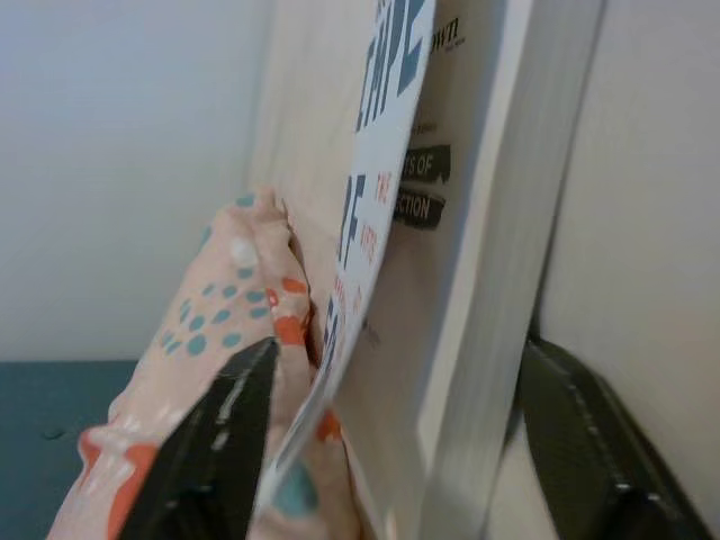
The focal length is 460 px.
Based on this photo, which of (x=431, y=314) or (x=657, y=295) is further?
(x=431, y=314)

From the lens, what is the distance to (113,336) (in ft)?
2.75

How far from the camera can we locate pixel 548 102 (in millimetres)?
90

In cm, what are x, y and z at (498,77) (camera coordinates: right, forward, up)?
(2.8, 9.3, 4.0)

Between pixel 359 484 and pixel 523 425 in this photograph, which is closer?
pixel 523 425

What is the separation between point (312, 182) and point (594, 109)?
281mm

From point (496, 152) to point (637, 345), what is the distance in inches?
1.78

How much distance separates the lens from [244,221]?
43.9 cm

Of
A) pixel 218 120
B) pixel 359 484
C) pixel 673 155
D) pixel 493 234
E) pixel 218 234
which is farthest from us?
pixel 218 120

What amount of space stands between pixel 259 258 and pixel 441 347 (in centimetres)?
27.0

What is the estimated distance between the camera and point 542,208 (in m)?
0.10

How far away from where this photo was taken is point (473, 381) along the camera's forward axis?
10.4 centimetres

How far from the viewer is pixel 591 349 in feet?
0.30

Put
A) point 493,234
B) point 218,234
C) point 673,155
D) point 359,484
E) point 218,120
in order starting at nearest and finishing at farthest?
point 673,155 → point 493,234 → point 359,484 → point 218,234 → point 218,120

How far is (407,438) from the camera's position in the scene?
12.1 cm

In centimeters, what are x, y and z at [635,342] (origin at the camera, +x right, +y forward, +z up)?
(4.9, 8.2, -1.3)

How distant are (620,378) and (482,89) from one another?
0.214 ft

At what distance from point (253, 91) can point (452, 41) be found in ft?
2.50

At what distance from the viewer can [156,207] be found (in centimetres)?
80.0

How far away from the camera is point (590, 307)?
9.1cm

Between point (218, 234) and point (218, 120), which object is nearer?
point (218, 234)

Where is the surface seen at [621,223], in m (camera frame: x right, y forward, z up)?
(0.049, 0.086, 0.009)

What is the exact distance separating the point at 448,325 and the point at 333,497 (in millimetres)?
114
